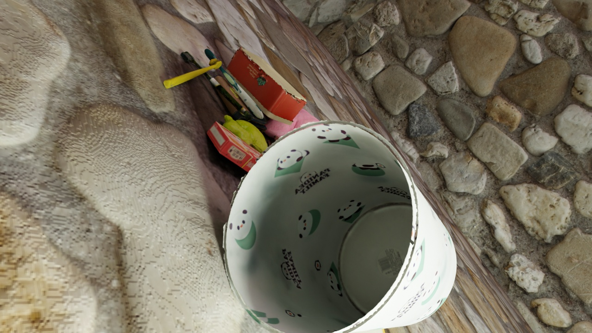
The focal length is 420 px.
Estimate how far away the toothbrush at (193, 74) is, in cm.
72.8
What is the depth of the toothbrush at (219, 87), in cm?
77.1
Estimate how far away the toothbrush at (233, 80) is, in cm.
81.2
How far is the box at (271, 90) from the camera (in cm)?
84.3
